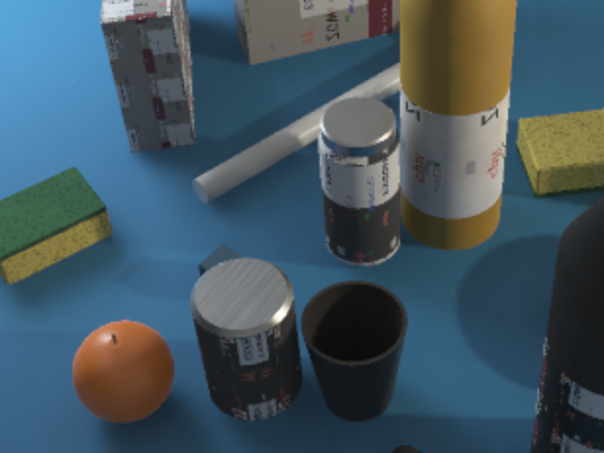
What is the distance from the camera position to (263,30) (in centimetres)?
113.1

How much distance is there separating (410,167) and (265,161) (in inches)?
6.63

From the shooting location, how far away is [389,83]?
1.090 meters

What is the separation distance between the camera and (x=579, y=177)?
98.1 cm

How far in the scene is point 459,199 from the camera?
0.915 m

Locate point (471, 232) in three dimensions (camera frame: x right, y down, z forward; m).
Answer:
(0.146, 0.005, 0.948)

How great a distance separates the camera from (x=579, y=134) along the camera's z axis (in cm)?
99.7

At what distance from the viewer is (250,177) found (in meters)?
1.030

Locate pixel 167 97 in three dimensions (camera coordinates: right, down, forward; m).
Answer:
(-0.124, -0.120, 1.031)

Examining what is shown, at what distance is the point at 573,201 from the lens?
3.254 ft

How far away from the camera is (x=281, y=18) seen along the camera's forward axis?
1.127 metres

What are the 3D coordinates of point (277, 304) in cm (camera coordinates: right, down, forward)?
(-1.7, 5.5, 79.1)

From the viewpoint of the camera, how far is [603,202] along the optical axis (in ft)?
2.014
